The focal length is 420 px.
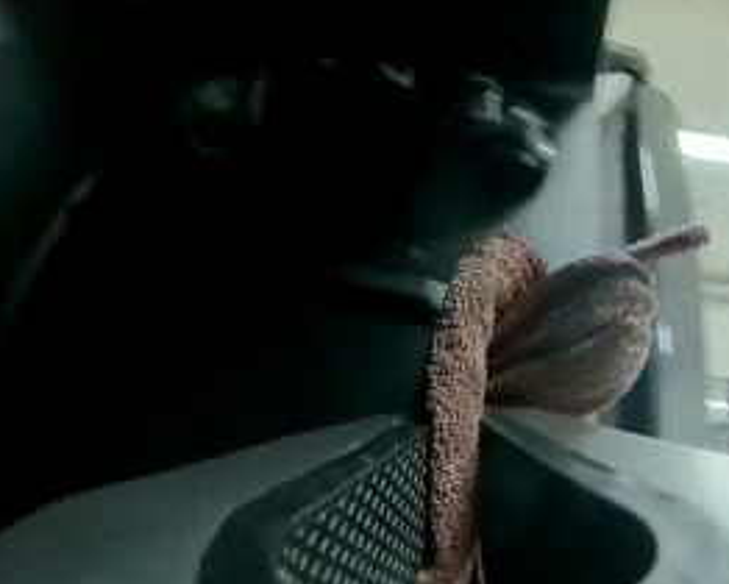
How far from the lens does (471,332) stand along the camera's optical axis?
0.350ft

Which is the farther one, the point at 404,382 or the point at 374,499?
the point at 404,382

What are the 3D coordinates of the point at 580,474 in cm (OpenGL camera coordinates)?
(3.9, -3.7, -7.3)

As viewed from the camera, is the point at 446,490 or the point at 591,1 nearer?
the point at 446,490

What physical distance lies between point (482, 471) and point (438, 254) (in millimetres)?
99

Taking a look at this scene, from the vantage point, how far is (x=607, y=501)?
0.06 meters

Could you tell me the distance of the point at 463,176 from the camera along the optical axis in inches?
7.47

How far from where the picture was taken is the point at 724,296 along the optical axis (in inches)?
119.63

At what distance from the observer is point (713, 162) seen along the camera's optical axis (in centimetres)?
205.5

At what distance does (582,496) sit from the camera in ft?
0.23

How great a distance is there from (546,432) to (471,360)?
0.03m

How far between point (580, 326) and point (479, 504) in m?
0.06

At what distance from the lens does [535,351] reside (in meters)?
0.11

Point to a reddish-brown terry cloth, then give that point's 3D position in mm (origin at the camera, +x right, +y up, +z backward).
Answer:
(527, 332), at (44, -12, -111)

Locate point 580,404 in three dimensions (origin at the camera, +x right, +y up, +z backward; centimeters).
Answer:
(5.8, -3.4, -11.0)

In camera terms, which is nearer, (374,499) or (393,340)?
(374,499)

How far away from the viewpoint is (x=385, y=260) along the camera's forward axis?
186mm

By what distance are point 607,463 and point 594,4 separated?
0.652 feet
